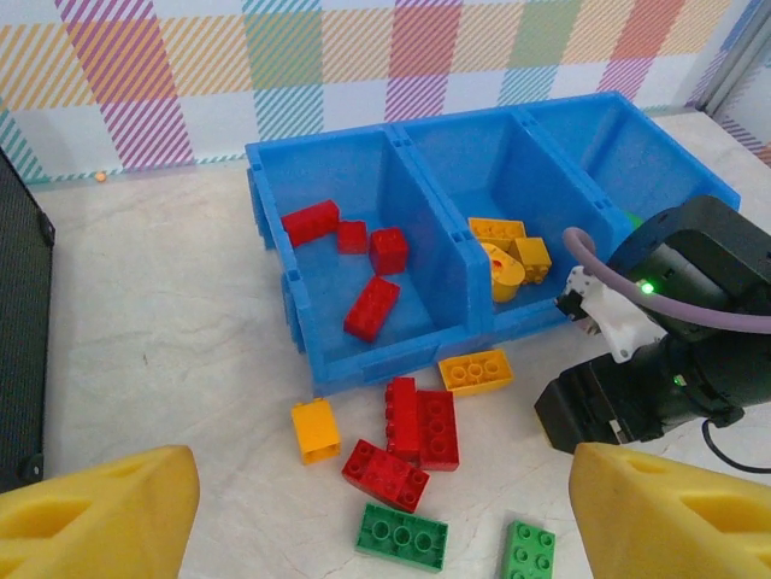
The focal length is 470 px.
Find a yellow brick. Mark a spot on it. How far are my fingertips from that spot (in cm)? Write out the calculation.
Where the fingertips would meet: at (382, 470), depth ≈ 9.3 cm
Yellow brick: at (315, 425), depth ≈ 37.7 cm
Forward = object depth - fingertip depth = 37.7 - 9.3 = 28.4 cm
Right of the fingertips ≈ -5.2 cm
Down from the fingertips ≈ 7.1 cm
Straight-line distance = sqrt(forward^2 + right^2 + down^2) = sqrt(28.4^2 + (-5.2)^2 + 7.1^2) = 29.7 cm
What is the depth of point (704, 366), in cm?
27.9
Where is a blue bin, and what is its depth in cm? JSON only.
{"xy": [558, 168], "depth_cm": 47.8}
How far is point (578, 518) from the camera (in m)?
0.089
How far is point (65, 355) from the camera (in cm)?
42.9
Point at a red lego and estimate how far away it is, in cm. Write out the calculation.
Location: (374, 471)
Edge pixels: (350, 458), (421, 496)
Span in pixels = sqrt((421 - 350)^2 + (496 - 458)^2) = 81 px
True span ≈ 6.2 cm
Depth = focal length * true span / span in pixels = 470 * 6.2 / 81 = 36.0 cm
